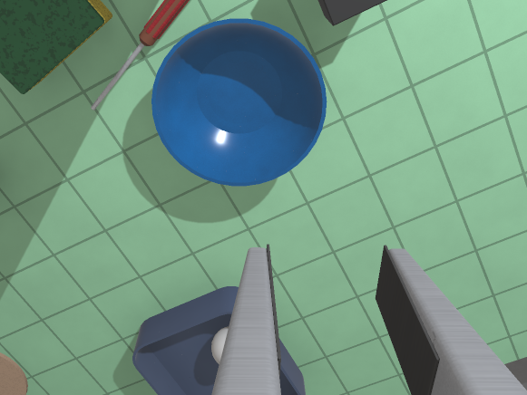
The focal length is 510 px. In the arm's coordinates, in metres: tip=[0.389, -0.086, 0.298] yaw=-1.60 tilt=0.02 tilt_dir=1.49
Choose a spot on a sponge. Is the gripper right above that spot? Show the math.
Sponge: pixel (38, 24)
Going straight down, the gripper lands at: (271, 43)
Error right in the picture ≈ -0.165 m
Error up in the picture ≈ 0.014 m
Picture right, in the arm's axes = (cos(yaw), sin(yaw)) = (cos(-1.60), sin(-1.60)) = (-0.029, -1.000)
Picture up, in the arm's axes = (-sin(yaw), cos(yaw)) = (1.000, -0.029)
Move = error right × picture right + error up × picture up = -0.165 × (-0.029, -1.000) + 0.014 × (1.000, -0.029) = (0.019, 0.165) m
New position = tip + move = (0.389, -0.086) + (0.019, 0.165) = (0.408, 0.079) m
Distance to move = √(0.019² + 0.165²) = 0.166 m
Lined up (within 0.02 m)? 0.166 ≥ 0.02, so no
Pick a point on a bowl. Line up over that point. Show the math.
Bowl: pixel (239, 101)
Going straight down, the gripper lands at: (271, 43)
Error right in the picture ≈ -0.024 m
Error up in the picture ≈ -0.049 m
Picture right, in the arm's axes = (cos(yaw), sin(yaw)) = (cos(-1.60), sin(-1.60)) = (-0.029, -1.000)
Picture up, in the arm's axes = (-sin(yaw), cos(yaw)) = (1.000, -0.029)
Move = error right × picture right + error up × picture up = -0.024 × (-0.029, -1.000) + (-0.049) × (1.000, -0.029) = (-0.048, 0.025) m
New position = tip + move = (0.389, -0.086) + (-0.048, 0.025) = (0.341, -0.061) m
Distance to move = √((-0.048)² + 0.025²) = 0.054 m
Lined up before the move (within 0.02 m)? 0.054 ≥ 0.02, so no
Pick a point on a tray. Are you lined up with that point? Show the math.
Tray: pixel (190, 348)
Going straight down, the gripper lands at: (271, 43)
Error right in the picture ≈ -0.069 m
Error up in the picture ≈ -0.316 m
Picture right, in the arm's axes = (cos(yaw), sin(yaw)) = (cos(-1.60), sin(-1.60)) = (-0.029, -1.000)
Picture up, in the arm's axes = (-sin(yaw), cos(yaw)) = (1.000, -0.029)
Move = error right × picture right + error up × picture up = -0.069 × (-0.029, -1.000) + (-0.316) × (1.000, -0.029) = (-0.314, 0.078) m
New position = tip + move = (0.389, -0.086) + (-0.314, 0.078) = (0.075, -0.008) m
Distance to move = √((-0.314)² + 0.078²) = 0.324 m
Lined up (within 0.02 m)? 0.324 ≥ 0.02, so no
